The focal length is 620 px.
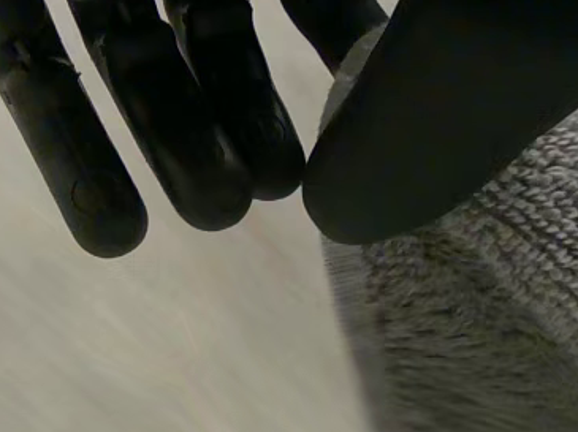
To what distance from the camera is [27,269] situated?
1.766ft

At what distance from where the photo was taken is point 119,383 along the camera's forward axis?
0.53 m

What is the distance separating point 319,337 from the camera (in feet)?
1.93

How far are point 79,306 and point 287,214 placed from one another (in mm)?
212

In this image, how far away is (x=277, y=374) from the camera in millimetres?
568

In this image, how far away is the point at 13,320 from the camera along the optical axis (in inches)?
20.63

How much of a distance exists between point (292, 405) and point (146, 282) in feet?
0.57

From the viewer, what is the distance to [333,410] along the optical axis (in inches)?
22.48

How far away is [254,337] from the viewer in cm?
57.2

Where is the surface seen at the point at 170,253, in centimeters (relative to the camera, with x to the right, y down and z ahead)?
(-11.0, 3.6, 57.4)

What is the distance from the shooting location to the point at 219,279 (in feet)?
1.90

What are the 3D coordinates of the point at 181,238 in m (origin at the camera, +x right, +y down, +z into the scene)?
(-0.101, 0.021, 0.580)

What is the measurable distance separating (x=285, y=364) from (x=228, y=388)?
0.187 feet

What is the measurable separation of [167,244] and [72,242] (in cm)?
8.4

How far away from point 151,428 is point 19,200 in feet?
0.76

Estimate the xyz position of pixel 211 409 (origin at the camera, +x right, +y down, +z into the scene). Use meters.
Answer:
(-0.069, 0.171, 0.544)

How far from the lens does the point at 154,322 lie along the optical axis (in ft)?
1.81
